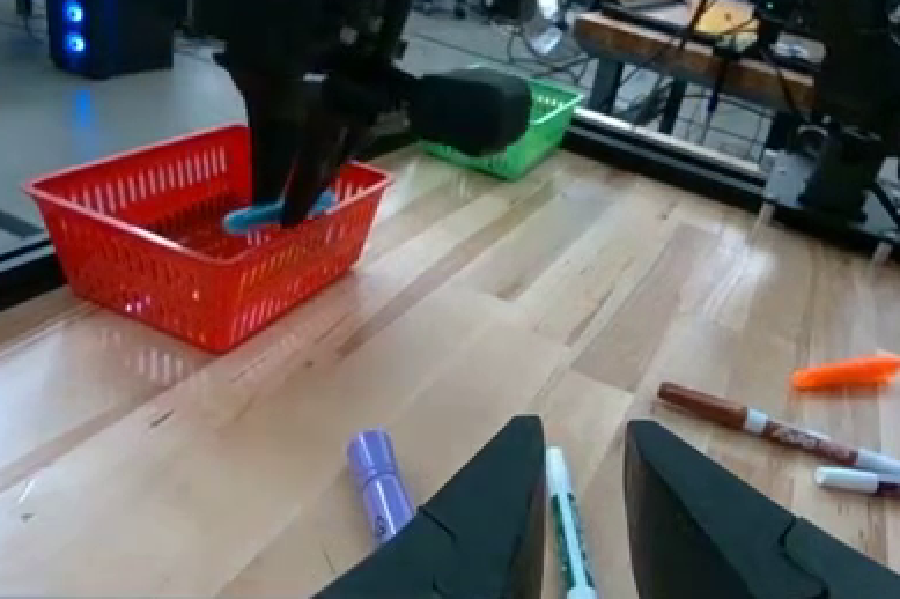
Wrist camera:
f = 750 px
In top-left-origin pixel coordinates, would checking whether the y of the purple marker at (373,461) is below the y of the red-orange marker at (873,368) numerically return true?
No
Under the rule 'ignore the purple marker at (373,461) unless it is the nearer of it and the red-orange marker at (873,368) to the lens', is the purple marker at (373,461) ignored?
No
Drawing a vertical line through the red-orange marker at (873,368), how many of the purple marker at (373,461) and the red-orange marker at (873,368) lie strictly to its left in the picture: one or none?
One
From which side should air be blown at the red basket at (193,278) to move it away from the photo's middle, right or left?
Right
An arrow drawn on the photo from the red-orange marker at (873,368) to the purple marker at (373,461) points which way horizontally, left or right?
Left
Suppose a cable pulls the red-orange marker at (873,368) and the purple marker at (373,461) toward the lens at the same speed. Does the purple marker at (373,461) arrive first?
Yes
